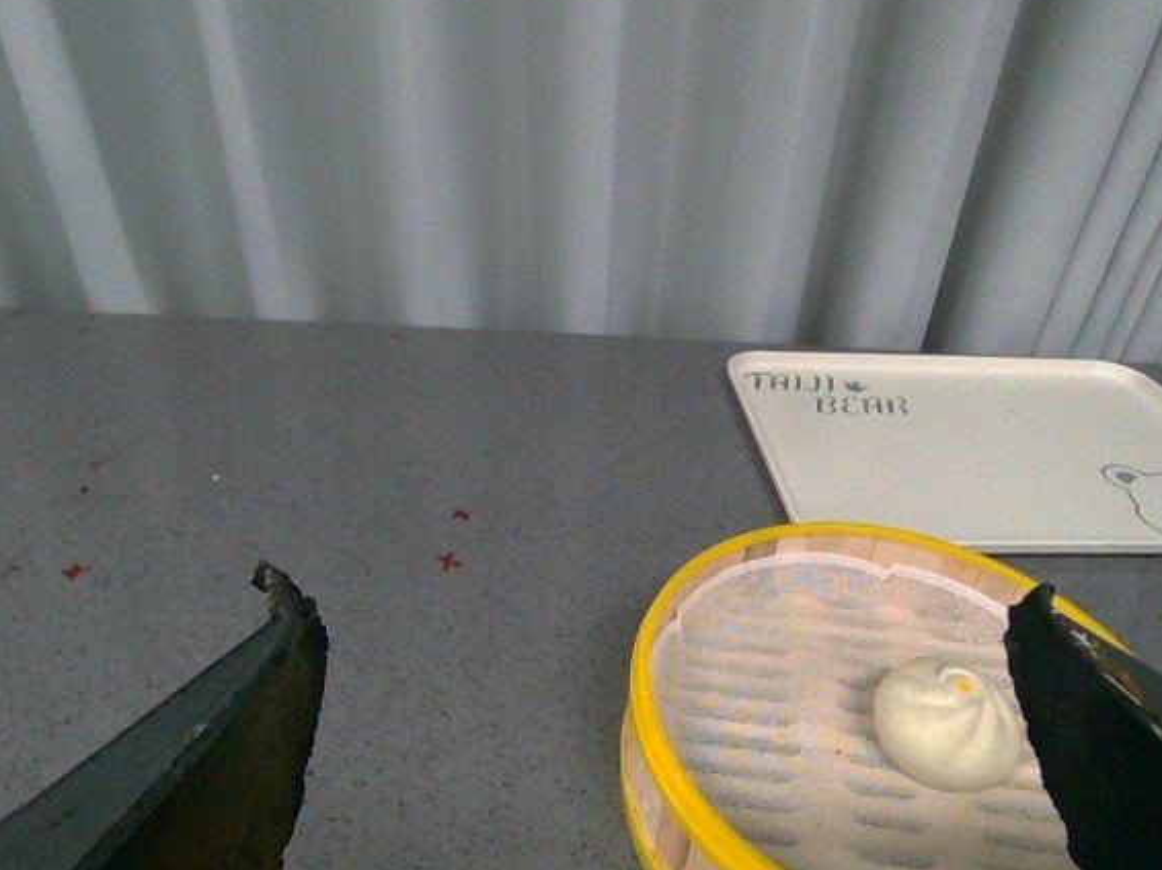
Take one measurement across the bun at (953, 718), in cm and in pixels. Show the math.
Physical size ≈ 5.2 cm
Opposite edges: (902, 770), (989, 683)
Size in pixels = √((989 - 902)² + (770 - 683)²) = 123 px
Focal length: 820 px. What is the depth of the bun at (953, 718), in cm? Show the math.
Distance from the camera = focal length × physical size / size in pixels = 820 × 5.2 / 123 = 34.7 cm
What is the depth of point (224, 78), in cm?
64.0
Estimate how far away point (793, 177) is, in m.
0.683
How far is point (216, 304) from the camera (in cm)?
78.3
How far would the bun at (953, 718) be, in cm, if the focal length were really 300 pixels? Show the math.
Distance from the camera = focal length × physical size / size in pixels = 300 × 5.2 / 123 = 12.7 cm
